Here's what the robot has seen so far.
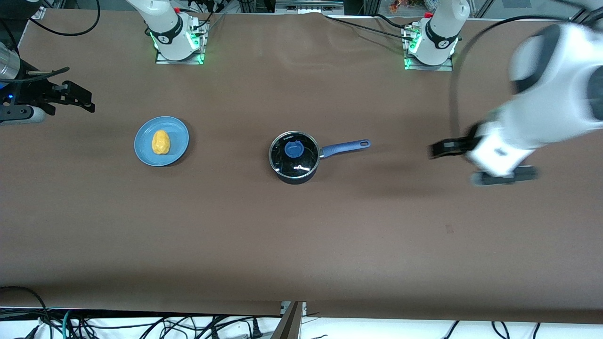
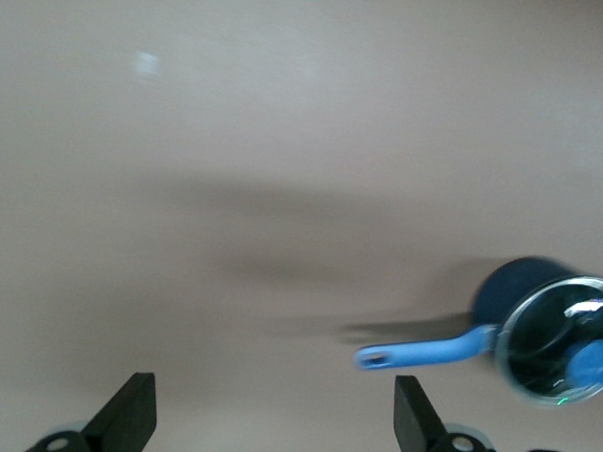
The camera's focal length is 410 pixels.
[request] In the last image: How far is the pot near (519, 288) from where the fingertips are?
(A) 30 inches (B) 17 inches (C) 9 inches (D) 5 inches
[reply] B
